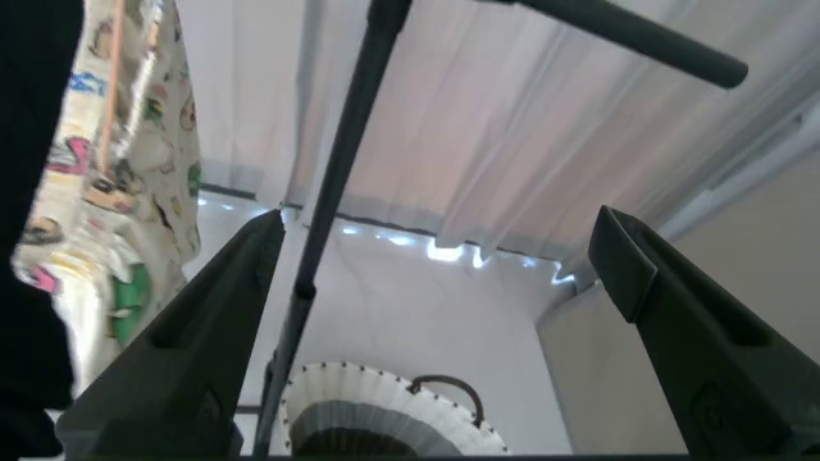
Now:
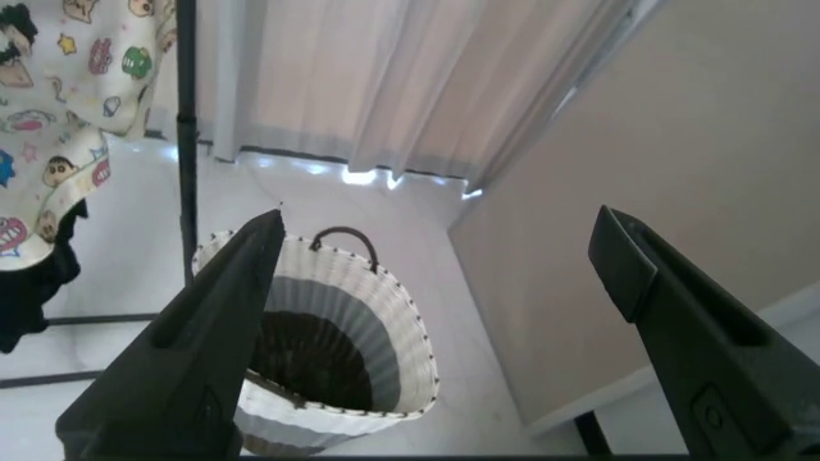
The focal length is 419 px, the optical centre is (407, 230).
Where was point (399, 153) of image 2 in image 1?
[492, 231]
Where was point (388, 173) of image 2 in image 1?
[476, 250]
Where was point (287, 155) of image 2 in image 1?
[374, 224]
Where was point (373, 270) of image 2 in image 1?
[476, 424]
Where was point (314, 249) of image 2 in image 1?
[412, 391]
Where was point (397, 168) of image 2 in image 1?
[487, 246]
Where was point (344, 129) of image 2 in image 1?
[437, 203]
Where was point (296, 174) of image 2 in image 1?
[381, 246]
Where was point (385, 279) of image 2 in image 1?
[488, 436]
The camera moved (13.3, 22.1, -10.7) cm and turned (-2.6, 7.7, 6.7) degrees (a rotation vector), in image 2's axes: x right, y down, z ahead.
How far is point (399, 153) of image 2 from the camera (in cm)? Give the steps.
In image 1: (492, 231)
Lens distortion: small
With the camera's turn undone = (492, 231) rotated by (2.6, -7.7, -6.7) degrees = (433, 206)
Parallax in y = 206 − 153 = 53 px
Pixels from centre = 206 − 230 = -24 px
Depth = (focal length × move down − pixels from centre × move ahead) ÷ parallax = (419 × 22.1 − (-24) × (-10.7)) ÷ 53 = (9259.9 − 256.8) ÷ 53 = 9003.1 ÷ 53 = 169.9 cm
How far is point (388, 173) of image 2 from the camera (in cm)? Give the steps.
In image 1: (476, 250)
Lens distortion: small
With the camera's turn undone = (476, 250) rotated by (2.6, -7.7, -6.7) degrees = (420, 226)
Parallax in y = 226 − 173 = 53 px
Pixels from centre = 226 − 230 = -4 px
Depth = (focal length × move down − pixels from centre × move ahead) ÷ parallax = (419 × 22.1 − (-4) × (-10.7)) ÷ 53 = (9259.9 − 42.8) ÷ 53 = 9217.1 ÷ 53 = 173.9 cm
